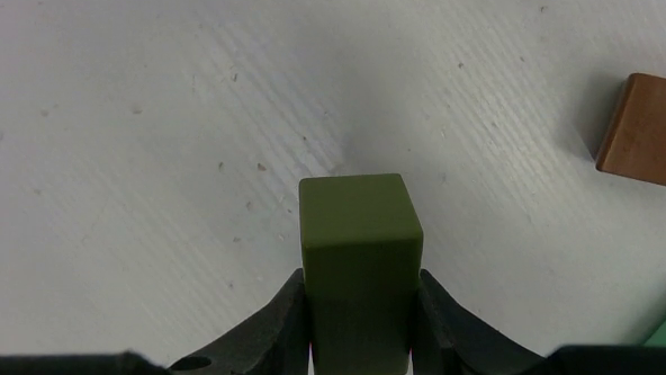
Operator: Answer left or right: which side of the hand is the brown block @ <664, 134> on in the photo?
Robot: right
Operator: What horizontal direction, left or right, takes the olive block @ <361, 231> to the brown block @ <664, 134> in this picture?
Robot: right
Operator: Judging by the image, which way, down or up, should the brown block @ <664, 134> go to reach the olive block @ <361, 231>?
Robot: down
